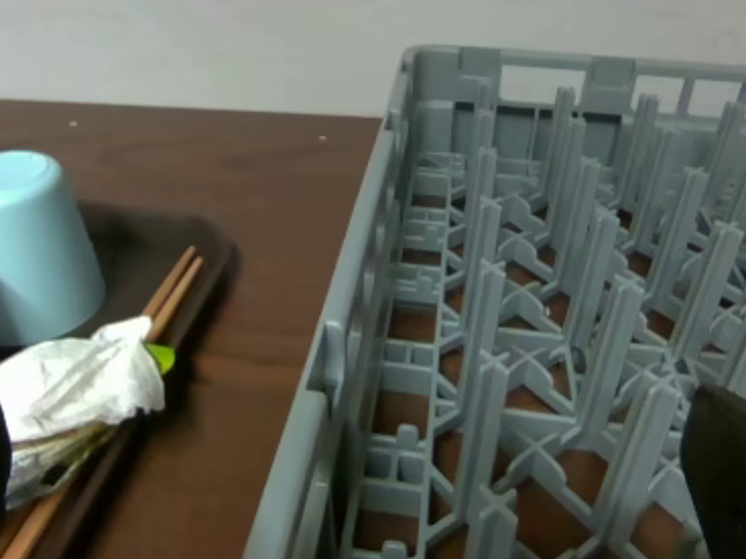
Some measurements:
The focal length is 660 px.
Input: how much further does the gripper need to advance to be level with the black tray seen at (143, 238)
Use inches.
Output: Around 12.1 inches forward.
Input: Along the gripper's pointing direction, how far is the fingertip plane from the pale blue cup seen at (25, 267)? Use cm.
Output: 20.9 centimetres in the pointing direction.
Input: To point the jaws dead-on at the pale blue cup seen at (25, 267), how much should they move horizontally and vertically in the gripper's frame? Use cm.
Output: Go 16.0 centimetres to the left and 9.1 centimetres down.
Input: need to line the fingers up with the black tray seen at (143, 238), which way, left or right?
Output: For the black tray seen at (143, 238), it's left.
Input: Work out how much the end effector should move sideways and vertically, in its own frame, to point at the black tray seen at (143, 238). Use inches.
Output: To line the gripper up with the black tray seen at (143, 238) in its own frame, it should move 5.3 inches to the left and 5.0 inches down.
